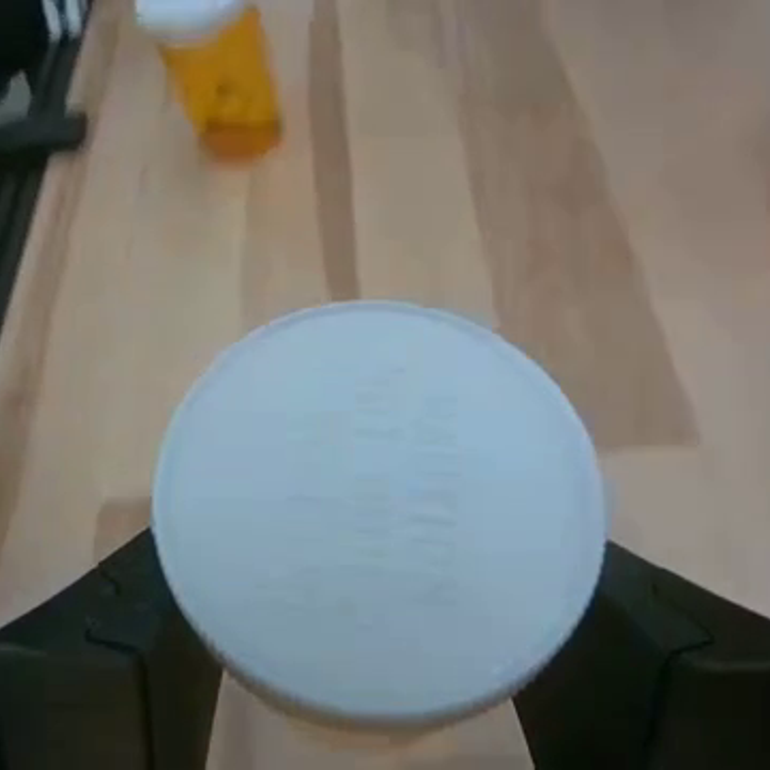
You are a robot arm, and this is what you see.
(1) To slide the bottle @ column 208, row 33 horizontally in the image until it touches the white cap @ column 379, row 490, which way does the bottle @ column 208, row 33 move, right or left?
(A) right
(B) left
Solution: A
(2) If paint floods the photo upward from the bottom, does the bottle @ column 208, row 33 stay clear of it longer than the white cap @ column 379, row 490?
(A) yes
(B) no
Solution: A
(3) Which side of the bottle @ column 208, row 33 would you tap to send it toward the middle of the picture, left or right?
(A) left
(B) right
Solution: A
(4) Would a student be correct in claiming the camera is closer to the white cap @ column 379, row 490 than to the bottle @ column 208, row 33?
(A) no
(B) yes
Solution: B
